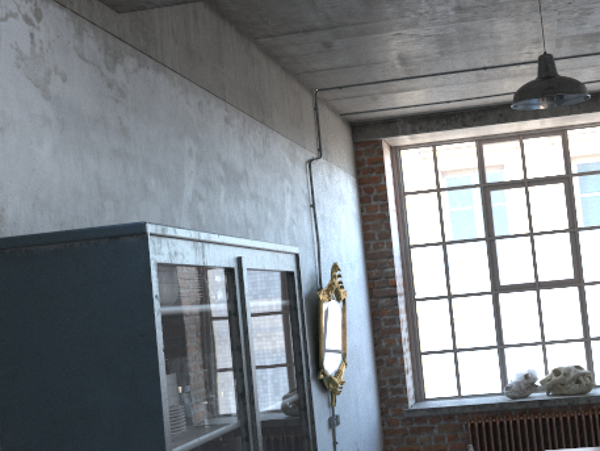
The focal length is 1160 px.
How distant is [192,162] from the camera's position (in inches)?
251

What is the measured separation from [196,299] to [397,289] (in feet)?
27.2

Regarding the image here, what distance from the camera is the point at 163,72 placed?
19.8 ft

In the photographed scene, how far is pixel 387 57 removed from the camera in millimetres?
9237

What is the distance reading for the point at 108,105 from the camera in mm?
5162

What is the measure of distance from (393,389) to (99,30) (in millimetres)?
7866

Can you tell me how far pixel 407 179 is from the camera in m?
13.2

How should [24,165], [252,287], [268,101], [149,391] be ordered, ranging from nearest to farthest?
[149,391], [24,165], [252,287], [268,101]

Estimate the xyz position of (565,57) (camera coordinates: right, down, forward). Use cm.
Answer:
(226, -143, 992)

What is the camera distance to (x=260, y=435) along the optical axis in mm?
4822

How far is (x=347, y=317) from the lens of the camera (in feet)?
35.7

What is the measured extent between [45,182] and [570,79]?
4012mm

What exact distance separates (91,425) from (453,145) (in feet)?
32.4

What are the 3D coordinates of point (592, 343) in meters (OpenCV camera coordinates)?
(3.19, 1.29, 12.70)

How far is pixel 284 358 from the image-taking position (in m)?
5.51

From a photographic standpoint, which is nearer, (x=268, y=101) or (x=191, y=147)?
(x=191, y=147)

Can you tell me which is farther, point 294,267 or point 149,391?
point 294,267

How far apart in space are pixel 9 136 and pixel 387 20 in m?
4.36

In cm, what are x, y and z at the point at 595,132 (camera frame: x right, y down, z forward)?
(325, -103, 1280)

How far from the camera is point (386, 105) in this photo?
1154 centimetres

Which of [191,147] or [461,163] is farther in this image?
[461,163]

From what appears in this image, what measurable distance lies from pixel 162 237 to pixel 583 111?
8.92m

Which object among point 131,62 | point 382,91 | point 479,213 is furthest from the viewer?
point 479,213
